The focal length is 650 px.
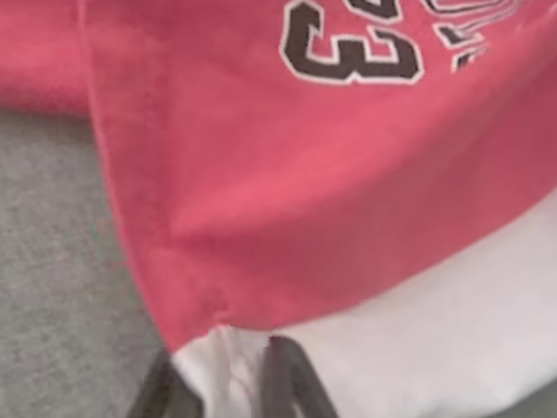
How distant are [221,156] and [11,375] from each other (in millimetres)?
52

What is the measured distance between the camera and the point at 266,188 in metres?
0.116

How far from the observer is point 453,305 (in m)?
0.125

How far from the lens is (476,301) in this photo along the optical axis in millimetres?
126

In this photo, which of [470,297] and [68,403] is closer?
[68,403]

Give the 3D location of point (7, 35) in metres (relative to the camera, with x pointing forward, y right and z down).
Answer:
(0.120, -0.049, -0.031)

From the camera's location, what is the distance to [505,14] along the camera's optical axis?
15.4cm

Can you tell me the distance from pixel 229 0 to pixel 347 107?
3.0 centimetres

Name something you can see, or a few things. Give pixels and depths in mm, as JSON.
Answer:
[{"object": "shorts", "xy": [311, 167], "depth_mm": 119}]

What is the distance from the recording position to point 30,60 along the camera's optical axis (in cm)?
12.0

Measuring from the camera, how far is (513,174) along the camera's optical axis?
139 mm

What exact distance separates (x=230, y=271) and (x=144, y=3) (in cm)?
5.2

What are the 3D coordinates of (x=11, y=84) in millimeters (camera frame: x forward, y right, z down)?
(119, -48, -22)

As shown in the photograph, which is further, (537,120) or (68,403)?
(537,120)

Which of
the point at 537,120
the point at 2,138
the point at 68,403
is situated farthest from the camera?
the point at 537,120

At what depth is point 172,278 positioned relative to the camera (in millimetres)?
106

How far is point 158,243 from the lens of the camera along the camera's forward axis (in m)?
0.109

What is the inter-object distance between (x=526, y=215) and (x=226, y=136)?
0.210 ft
